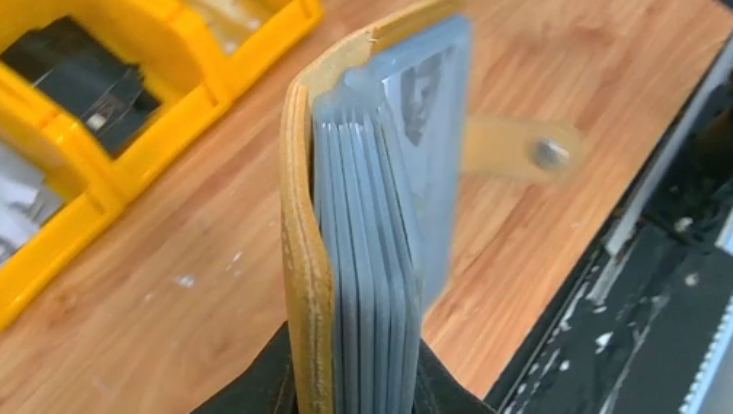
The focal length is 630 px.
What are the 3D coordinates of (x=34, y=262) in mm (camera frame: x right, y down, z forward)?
(-216, 36, 404)

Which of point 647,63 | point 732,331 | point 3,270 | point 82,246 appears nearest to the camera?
point 3,270

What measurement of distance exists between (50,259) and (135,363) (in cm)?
9.0

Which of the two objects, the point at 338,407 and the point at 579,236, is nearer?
the point at 338,407

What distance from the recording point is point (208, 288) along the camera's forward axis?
45.8 centimetres

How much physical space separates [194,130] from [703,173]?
1.491 ft

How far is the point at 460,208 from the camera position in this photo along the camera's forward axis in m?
0.531

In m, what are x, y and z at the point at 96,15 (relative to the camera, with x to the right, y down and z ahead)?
(-0.215, -0.152, 0.510)

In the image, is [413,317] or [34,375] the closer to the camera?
[413,317]

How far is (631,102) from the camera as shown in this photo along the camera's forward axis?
0.625 meters

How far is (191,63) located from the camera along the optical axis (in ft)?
1.569

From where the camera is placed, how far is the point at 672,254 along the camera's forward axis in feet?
1.810

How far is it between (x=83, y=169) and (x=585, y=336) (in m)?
0.396

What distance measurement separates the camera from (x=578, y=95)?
2.021ft

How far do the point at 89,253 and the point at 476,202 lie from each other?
1.012 feet

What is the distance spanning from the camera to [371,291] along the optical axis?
7.8 cm

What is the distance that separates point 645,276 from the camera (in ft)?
1.759

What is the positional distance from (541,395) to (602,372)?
0.058m

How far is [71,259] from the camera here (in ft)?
1.471

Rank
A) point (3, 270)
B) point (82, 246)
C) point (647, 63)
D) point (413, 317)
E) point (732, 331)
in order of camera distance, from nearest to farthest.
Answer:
point (413, 317), point (3, 270), point (82, 246), point (732, 331), point (647, 63)

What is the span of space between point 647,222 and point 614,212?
32mm

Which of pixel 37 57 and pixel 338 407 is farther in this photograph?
pixel 37 57

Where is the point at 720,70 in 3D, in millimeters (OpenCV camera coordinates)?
(370, -142, 667)
